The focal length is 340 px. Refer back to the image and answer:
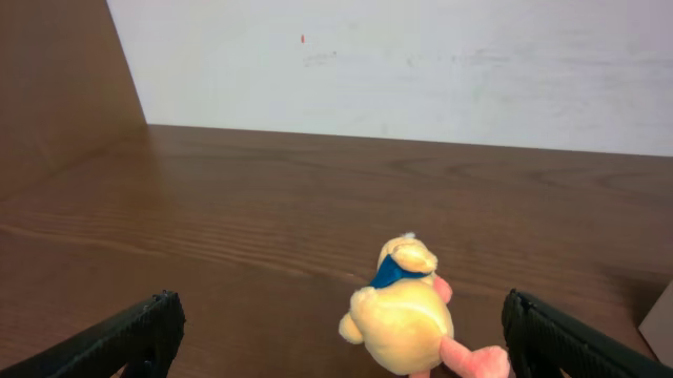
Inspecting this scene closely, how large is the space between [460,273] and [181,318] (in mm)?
292

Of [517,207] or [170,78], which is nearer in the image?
[517,207]

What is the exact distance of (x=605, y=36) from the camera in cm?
46.2

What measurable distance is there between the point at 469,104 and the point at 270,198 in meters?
0.346

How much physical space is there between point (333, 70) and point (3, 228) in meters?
0.488

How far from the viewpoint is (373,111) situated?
581mm

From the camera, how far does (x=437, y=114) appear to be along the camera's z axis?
56.3 centimetres

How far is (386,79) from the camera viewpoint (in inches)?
21.62

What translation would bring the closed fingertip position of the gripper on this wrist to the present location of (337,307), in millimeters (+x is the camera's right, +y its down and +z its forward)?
(-1, 71, 208)

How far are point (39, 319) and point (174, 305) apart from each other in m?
0.309

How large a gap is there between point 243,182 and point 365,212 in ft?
0.616

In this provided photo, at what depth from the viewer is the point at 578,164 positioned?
20.36 inches

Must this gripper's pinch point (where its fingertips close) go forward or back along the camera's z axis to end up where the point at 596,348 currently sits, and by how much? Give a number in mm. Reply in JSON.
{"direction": "back", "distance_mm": 34}

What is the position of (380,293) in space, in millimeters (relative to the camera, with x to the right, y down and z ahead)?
(28, 72, 236)

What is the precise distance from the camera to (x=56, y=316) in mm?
298

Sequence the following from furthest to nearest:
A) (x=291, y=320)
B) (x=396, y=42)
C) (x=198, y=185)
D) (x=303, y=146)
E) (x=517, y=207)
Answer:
1. (x=303, y=146)
2. (x=396, y=42)
3. (x=198, y=185)
4. (x=517, y=207)
5. (x=291, y=320)

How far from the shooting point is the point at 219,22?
1.816 feet

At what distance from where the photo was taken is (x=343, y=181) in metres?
0.489

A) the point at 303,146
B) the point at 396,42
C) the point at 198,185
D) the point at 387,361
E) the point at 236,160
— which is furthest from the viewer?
the point at 303,146

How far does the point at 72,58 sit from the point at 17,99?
0.109 m

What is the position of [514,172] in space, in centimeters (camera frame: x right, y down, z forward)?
(25.8, -2.5, 49.9)

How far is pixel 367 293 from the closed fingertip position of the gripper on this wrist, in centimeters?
14.7

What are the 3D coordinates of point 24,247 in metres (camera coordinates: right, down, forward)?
(-0.352, 0.064, 0.378)

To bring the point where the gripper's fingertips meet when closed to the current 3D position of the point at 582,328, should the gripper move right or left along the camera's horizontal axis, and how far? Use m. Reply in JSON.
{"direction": "right", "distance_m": 0.050}

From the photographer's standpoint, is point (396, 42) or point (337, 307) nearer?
point (337, 307)

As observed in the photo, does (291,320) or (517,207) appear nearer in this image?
(291,320)

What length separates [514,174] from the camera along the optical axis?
49.3 centimetres
